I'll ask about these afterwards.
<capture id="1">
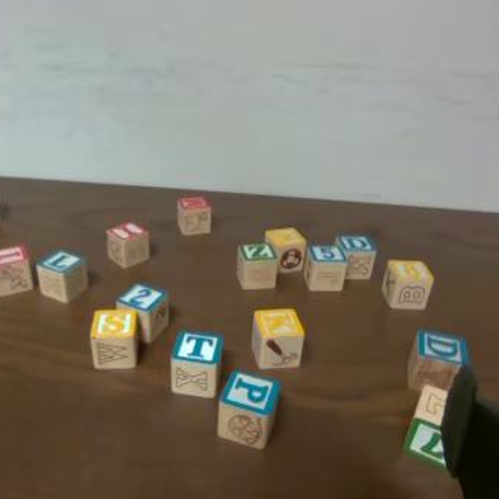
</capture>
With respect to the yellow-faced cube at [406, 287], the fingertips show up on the left side of the frame.
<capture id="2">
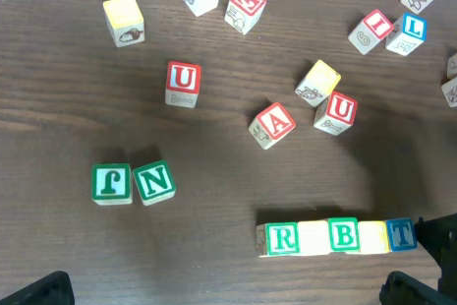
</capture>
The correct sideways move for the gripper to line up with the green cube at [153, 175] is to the left.
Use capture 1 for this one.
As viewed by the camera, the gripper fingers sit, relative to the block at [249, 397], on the left.
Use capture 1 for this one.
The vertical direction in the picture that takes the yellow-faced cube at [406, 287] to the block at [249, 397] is down.
